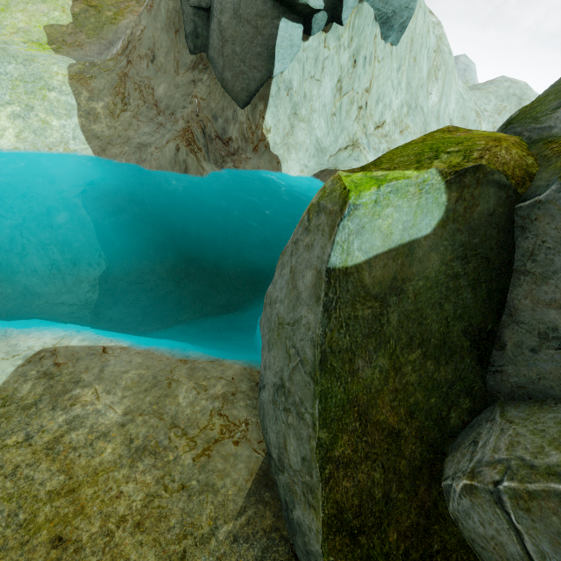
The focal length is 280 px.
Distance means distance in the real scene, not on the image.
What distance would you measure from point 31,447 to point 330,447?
207 inches

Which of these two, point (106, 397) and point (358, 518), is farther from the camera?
point (106, 397)

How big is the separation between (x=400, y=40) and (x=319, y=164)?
948 centimetres

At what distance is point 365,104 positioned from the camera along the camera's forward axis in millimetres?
18594

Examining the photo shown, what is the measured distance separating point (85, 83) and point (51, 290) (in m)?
12.1

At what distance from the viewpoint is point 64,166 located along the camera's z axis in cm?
1484

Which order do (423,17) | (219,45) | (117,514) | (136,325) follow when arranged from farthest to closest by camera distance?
(423,17) → (219,45) → (136,325) → (117,514)

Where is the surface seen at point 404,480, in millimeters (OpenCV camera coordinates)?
(1751, 2827, 3959)

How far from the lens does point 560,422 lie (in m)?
2.80

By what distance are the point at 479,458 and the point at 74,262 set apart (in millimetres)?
17218

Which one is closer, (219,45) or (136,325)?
(136,325)

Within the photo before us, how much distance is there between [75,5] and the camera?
2102cm

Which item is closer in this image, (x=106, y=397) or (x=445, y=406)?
(x=445, y=406)

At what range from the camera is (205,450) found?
17.7ft

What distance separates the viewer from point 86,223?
1479cm

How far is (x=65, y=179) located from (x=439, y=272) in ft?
59.3

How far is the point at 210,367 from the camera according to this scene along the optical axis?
22.7 feet

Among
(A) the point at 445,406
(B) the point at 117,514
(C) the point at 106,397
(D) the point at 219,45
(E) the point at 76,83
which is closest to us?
(A) the point at 445,406

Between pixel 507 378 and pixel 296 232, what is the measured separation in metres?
3.61

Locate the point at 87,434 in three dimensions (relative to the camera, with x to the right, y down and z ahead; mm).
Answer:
(-3636, 2894, 5277)

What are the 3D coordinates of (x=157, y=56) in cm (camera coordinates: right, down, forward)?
(-731, -1329, 1664)

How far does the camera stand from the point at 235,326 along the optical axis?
1184 centimetres

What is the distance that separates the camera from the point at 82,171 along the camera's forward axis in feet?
49.9
